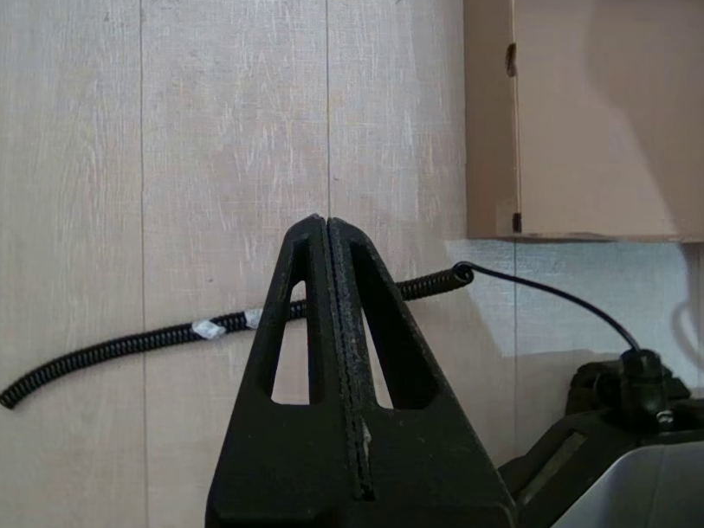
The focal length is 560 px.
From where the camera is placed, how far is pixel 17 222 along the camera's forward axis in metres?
0.571

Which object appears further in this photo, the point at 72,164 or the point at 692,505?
the point at 72,164

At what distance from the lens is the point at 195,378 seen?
0.599m

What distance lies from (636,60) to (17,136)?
2.254ft

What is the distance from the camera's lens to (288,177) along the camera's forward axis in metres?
0.615

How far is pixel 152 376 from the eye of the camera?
59.2 cm

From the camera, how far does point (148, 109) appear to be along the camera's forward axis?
591 millimetres

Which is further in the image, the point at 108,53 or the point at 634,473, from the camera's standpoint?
the point at 108,53

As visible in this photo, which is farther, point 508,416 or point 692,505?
point 508,416

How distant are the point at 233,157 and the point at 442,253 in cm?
25.4

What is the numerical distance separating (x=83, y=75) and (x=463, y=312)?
1.615 feet

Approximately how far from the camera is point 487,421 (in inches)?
25.17

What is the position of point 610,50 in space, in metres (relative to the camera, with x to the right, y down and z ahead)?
(0.279, -0.235, 0.655)

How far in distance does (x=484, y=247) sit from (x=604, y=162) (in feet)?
0.528

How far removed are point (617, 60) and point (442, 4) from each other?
0.661ft

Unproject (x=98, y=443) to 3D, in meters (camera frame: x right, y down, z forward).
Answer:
(-0.279, 0.198, 0.584)

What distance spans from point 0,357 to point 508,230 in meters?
0.544

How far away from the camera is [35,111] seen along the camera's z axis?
57.2 cm

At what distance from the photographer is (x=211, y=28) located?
0.600 m

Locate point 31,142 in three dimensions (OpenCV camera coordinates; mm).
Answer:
(-352, -134, 572)

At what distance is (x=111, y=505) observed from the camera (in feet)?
1.923
